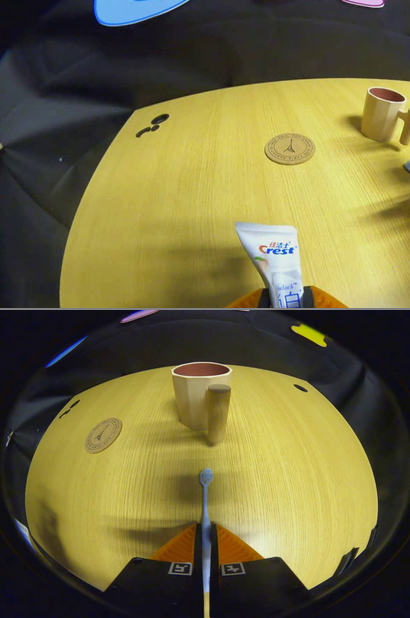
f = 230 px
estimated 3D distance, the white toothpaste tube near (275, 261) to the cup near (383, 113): 0.34 m
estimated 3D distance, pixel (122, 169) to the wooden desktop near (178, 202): 0.19 m
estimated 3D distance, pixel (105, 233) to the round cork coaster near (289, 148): 0.36 m
